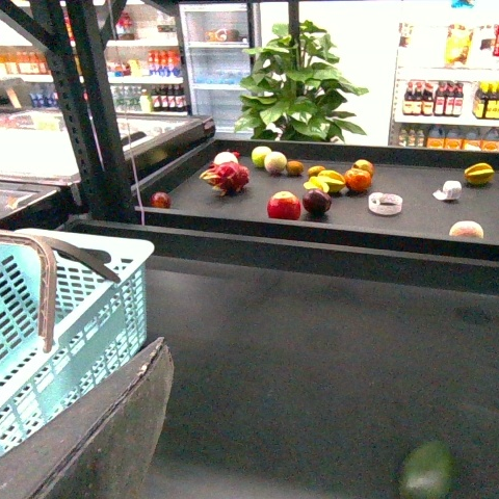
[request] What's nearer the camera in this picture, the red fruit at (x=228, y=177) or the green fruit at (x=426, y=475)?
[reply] Pretty sure it's the green fruit.
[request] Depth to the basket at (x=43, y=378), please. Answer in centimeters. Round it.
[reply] Roughly 45 cm.
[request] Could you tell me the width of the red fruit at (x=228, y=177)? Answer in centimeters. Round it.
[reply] roughly 11 cm
